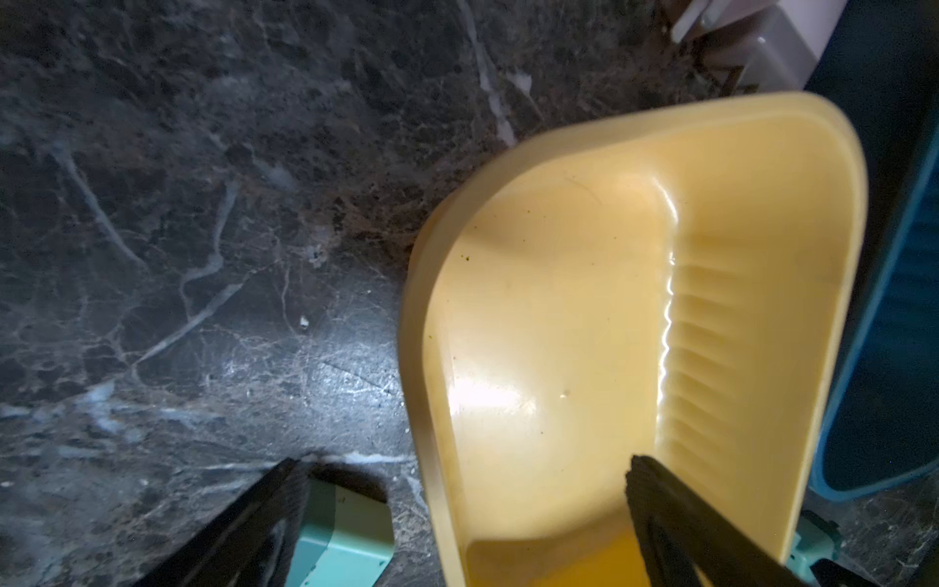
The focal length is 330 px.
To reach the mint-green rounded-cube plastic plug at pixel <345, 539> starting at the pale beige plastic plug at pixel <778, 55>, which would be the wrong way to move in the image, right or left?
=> right
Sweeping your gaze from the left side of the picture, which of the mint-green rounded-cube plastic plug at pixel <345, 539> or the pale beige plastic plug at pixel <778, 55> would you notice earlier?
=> the mint-green rounded-cube plastic plug
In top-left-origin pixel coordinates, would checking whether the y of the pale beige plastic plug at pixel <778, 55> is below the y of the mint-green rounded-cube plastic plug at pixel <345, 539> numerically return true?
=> yes
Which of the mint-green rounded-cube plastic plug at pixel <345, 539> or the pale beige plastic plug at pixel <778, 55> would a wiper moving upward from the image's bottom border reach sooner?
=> the mint-green rounded-cube plastic plug
